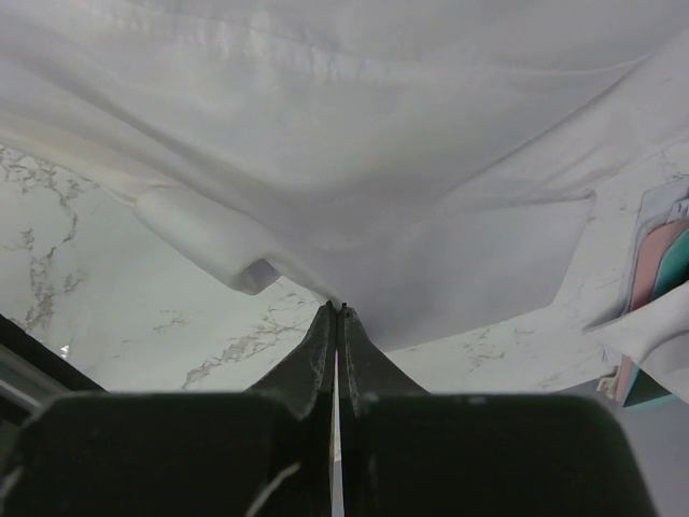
1. Give the depth of pixel 363,98 relative to the camera. Roughly is fine.
16 centimetres
2. Tell me how far into the scene pixel 150,254 sits, measured from the camera. Roughly is fine.
20 centimetres
3. How far away does pixel 371,168 sit from the point where this was shot? Roughly is fine.
18 centimetres
4. Camera distance of pixel 138,42? Roughly is fine.
14 centimetres
5. Given 9 centimetres, is pixel 239,154 nearer the camera than that? Write 1 for yes and 0 for no.
0
6. Can you tell how far pixel 661,143 is from the camera? Roughly is fine.
20 centimetres
7. Give the 3D distance separating pixel 150,254 and pixel 138,42. Roughly is fine.
10 centimetres
